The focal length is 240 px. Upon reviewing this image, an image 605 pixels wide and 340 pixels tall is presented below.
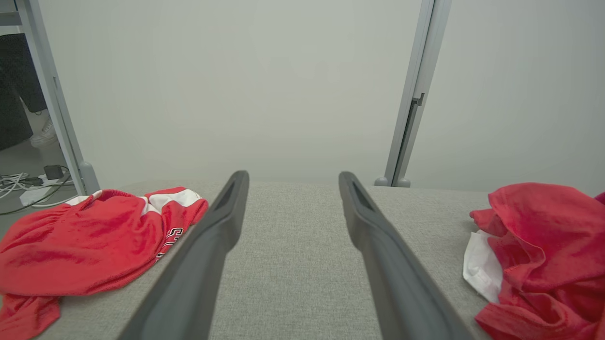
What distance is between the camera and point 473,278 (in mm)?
250

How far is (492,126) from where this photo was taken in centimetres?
66.8

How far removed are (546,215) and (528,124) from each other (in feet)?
2.101

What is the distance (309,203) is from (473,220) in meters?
0.249

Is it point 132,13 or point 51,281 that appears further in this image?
point 132,13

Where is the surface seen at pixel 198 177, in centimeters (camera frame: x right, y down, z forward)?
(-33.6, 2.4, 76.1)

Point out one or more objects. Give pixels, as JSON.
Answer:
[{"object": "floor", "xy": [8, 203]}]

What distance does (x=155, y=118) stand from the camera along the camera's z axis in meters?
0.677

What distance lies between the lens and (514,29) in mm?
557

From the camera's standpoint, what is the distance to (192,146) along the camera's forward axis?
71.5cm

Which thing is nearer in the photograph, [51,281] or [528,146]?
[51,281]

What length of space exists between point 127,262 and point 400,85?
0.670 m

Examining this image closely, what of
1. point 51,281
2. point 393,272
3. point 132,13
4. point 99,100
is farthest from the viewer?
point 99,100

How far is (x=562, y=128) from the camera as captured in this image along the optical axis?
0.660 m

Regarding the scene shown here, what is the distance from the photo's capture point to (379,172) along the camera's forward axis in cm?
74.3

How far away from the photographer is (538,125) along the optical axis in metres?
0.661

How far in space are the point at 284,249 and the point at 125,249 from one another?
17.9 cm

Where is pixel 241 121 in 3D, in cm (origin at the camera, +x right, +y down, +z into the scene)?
(-17.7, -13.7, 67.8)
